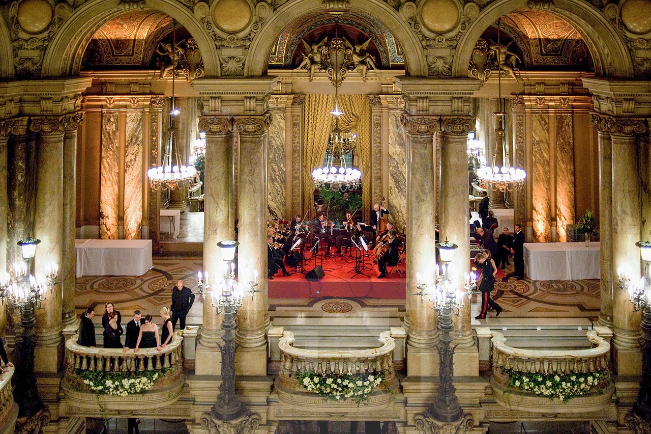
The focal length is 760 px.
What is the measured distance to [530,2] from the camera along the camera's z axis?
12.9 metres

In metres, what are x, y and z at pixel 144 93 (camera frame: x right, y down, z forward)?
(-4.60, -3.12, 19.28)

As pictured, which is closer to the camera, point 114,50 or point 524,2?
point 524,2

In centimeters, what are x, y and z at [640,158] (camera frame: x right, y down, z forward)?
(556, -103, 1338)

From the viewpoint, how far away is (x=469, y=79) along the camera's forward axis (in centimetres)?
1288

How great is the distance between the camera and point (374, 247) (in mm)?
18625

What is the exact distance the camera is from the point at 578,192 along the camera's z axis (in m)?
19.2

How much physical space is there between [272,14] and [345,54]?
6.85 m

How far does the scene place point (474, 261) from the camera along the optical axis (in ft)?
60.6

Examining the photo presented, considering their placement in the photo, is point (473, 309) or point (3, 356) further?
point (473, 309)

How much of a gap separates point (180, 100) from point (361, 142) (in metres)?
6.27

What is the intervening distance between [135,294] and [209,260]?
13.6ft

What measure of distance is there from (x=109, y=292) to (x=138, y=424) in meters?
3.20

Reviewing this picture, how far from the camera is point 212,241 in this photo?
43.4 ft

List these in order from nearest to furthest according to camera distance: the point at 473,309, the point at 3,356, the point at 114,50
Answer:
the point at 3,356 → the point at 473,309 → the point at 114,50

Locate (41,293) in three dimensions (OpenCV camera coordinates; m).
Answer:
(-4.94, 1.32, 13.20)

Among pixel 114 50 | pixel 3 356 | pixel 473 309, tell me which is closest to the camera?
pixel 3 356

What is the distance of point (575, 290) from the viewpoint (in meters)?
16.9

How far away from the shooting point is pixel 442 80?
12.9 metres

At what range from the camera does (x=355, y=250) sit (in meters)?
19.9

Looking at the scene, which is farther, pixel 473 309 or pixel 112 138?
pixel 112 138

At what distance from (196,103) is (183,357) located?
13692 mm

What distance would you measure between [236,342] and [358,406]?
2.43 meters
